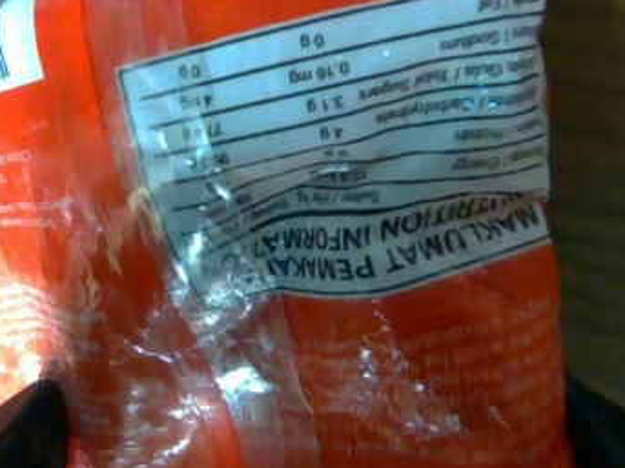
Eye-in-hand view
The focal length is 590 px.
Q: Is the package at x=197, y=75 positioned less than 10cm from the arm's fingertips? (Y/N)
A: Y
